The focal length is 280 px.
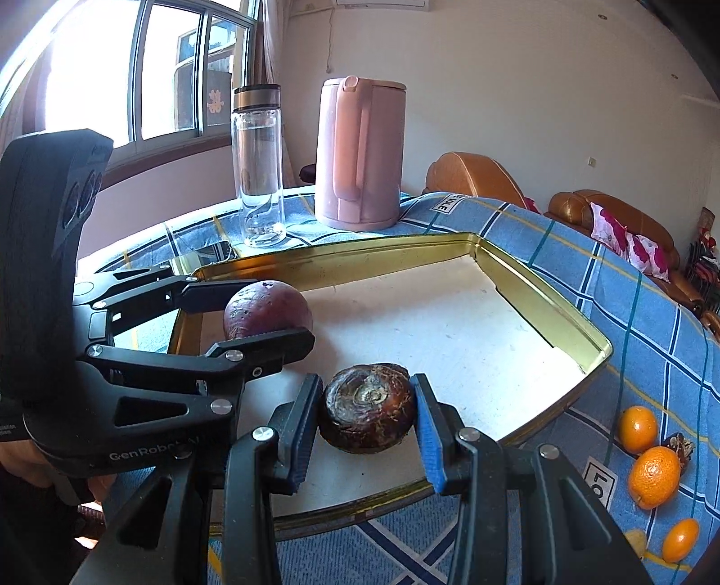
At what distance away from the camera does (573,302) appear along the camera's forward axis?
0.802 ft

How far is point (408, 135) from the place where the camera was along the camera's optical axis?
197.8cm

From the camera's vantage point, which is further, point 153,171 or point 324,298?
point 153,171

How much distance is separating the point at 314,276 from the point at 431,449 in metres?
0.20

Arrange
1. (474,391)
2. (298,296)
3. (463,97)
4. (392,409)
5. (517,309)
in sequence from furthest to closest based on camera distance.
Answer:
(463,97) > (517,309) > (474,391) > (298,296) > (392,409)

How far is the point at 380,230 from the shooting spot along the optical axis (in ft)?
1.32

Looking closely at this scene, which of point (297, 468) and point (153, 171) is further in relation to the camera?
point (153, 171)

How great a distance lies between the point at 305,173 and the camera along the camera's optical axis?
1.88 metres

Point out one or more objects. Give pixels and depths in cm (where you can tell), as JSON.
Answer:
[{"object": "brown water chestnut", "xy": [367, 414]}, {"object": "tray", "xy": [540, 288], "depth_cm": 21.0}]

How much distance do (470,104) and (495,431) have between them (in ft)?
8.17

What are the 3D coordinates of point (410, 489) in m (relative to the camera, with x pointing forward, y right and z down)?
(0.086, 0.017, 0.067)

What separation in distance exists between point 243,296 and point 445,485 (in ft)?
0.41

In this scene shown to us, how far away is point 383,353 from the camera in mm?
199

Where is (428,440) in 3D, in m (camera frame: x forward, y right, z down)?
(0.083, 0.022, 0.044)

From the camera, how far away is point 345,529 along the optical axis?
0.348 feet

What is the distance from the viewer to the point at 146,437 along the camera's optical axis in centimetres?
5.6

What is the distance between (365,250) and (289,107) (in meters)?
2.50

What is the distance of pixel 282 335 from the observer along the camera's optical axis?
0.12 metres
